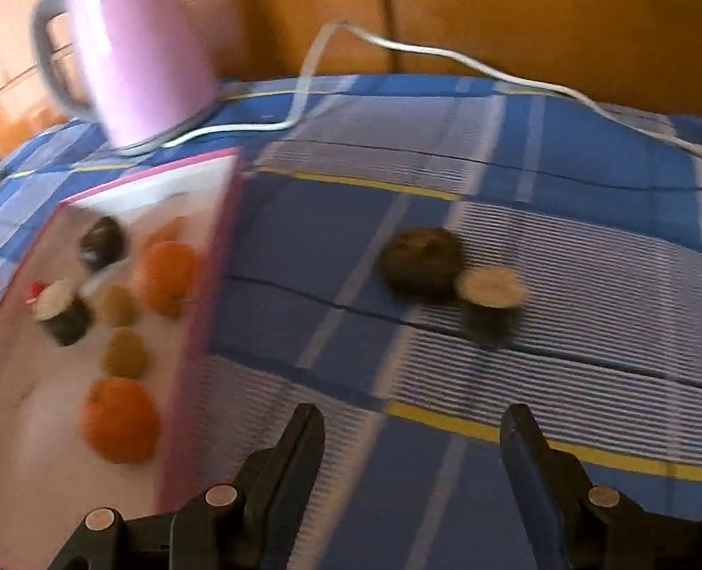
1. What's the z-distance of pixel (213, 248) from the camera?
Around 23.2 cm
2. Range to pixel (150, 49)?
Around 35.8 cm
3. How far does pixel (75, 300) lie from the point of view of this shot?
Around 22.5 cm
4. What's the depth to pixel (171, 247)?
Around 21.1 cm
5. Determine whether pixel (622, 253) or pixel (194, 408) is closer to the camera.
Pixel (194, 408)
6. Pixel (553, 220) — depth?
Around 23.7 cm
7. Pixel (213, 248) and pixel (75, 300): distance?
Around 9.8 cm
